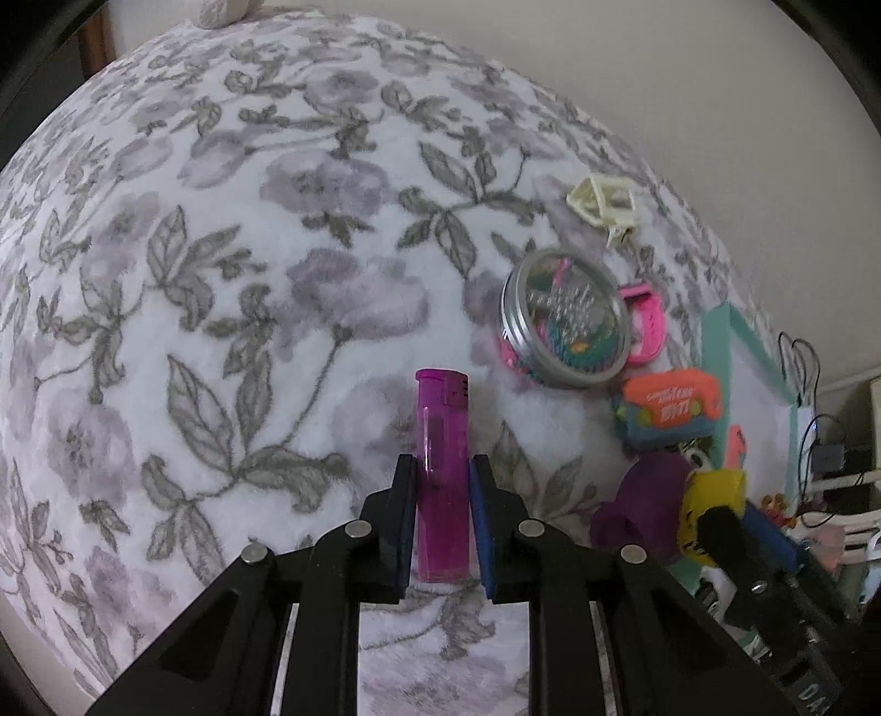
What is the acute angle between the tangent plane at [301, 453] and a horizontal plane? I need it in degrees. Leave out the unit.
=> 0
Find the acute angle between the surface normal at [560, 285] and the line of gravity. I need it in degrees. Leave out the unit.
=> 6
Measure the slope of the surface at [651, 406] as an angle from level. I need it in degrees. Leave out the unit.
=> 28
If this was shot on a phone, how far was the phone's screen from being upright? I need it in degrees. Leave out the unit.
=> 67
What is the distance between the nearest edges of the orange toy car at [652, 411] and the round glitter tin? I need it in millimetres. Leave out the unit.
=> 17
